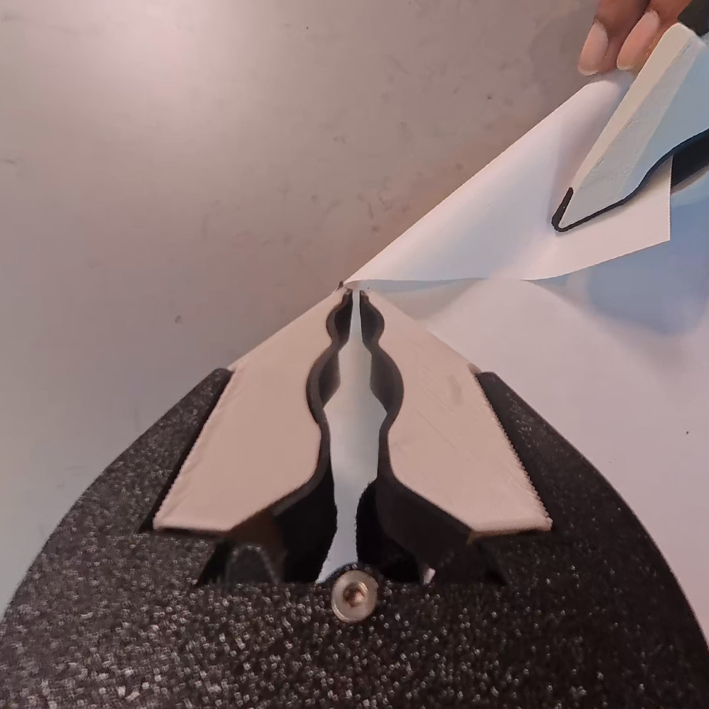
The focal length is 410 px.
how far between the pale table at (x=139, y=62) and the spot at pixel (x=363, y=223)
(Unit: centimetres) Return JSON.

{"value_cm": 11.0}

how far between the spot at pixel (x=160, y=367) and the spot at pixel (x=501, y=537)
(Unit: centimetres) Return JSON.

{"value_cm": 14.1}

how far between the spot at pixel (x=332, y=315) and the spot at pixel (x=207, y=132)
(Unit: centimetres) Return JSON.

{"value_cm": 10.2}

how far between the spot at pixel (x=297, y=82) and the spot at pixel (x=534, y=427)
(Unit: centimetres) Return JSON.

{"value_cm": 15.8}

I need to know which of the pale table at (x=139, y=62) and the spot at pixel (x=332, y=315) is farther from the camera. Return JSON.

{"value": "pale table at (x=139, y=62)"}

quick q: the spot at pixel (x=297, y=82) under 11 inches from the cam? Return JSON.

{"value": true}

